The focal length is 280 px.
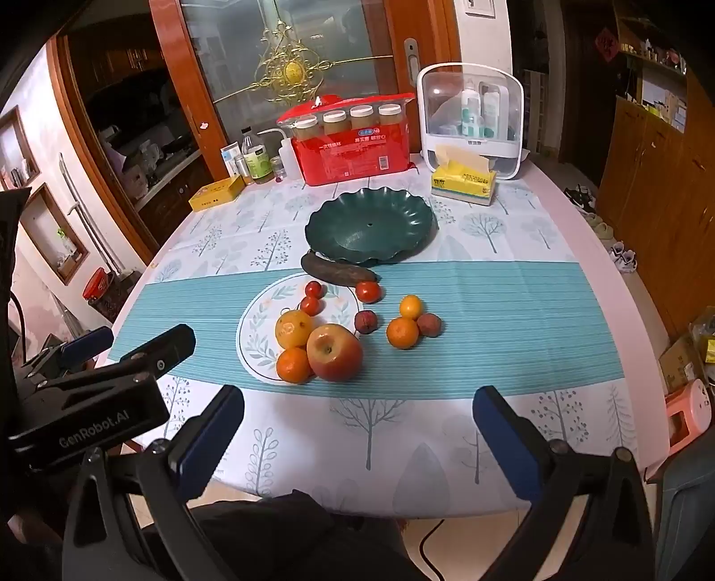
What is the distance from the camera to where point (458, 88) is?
48.2 centimetres

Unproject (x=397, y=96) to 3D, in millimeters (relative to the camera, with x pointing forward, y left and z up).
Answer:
(501, -92, 498)

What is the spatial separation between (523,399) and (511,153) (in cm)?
55.9

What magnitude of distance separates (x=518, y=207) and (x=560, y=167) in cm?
275.1

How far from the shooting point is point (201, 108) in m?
0.632

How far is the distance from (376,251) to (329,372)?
236mm

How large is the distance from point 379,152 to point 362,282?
0.410 m

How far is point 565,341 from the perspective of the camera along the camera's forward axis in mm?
301

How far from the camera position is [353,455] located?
10.71 inches

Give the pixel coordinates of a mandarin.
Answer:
(294, 365)

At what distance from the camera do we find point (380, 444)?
276mm

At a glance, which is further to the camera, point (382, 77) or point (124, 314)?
point (382, 77)

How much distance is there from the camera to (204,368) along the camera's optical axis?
1.236 feet

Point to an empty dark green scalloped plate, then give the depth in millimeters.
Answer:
[402, 242], 455 millimeters

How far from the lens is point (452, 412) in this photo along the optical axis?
0.284 meters

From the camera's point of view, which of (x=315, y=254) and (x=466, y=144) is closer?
(x=315, y=254)

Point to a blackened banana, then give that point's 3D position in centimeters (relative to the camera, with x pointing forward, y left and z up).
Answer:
(337, 271), at (41.6, 3.2, 5.6)

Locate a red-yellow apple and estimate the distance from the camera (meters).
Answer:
(334, 352), 0.302 meters

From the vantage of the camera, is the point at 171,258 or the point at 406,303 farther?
the point at 171,258

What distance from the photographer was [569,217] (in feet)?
1.502

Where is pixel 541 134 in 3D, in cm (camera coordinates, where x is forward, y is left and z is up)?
(216.5, -213.1, 201.0)
